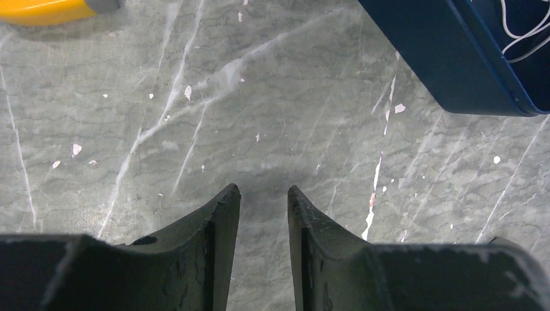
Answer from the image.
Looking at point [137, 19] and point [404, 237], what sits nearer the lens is point [137, 19].
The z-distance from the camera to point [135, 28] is 14.6cm.
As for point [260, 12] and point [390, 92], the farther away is point [390, 92].
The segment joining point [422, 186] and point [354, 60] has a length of 11.4cm.
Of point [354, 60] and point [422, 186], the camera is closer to point [354, 60].
